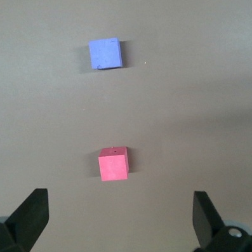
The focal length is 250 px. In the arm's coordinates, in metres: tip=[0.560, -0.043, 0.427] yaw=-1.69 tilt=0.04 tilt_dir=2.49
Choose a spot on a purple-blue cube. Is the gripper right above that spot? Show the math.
Purple-blue cube: pixel (104, 53)
Where the gripper would land: (136, 115)
Offset right in the picture ≈ -0.062 m
Offset up in the picture ≈ 0.141 m
Picture right, in the arm's axes = (cos(yaw), sin(yaw)) = (cos(-1.69), sin(-1.69)) = (-0.119, -0.993)
Picture up, in the arm's axes = (-sin(yaw), cos(yaw)) = (0.993, -0.119)
Move = offset right × picture right + offset up × picture up = -0.062 × (-0.119, -0.993) + 0.141 × (0.993, -0.119) = (0.147, 0.045) m
Target = tip + move = (0.560, -0.043) + (0.147, 0.045) = (0.707, 0.002) m
Distance to move = √(0.147² + 0.045²) = 0.154 m
Lined up (within 0.02 m)? 0.154 ≥ 0.02, so no
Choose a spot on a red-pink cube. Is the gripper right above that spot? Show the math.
Red-pink cube: pixel (113, 163)
Where the gripper would land: (136, 115)
Offset right in the picture ≈ -0.051 m
Offset up in the picture ≈ -0.102 m
Picture right, in the arm's axes = (cos(yaw), sin(yaw)) = (cos(-1.69), sin(-1.69)) = (-0.119, -0.993)
Picture up, in the arm's axes = (-sin(yaw), cos(yaw)) = (0.993, -0.119)
Move = offset right × picture right + offset up × picture up = -0.051 × (-0.119, -0.993) + (-0.102) × (0.993, -0.119) = (-0.095, 0.063) m
Target = tip + move = (0.560, -0.043) + (-0.095, 0.063) = (0.465, 0.020) m
Distance to move = √((-0.095)² + 0.063²) = 0.114 m
Lined up (within 0.02 m)? 0.114 ≥ 0.02, so no
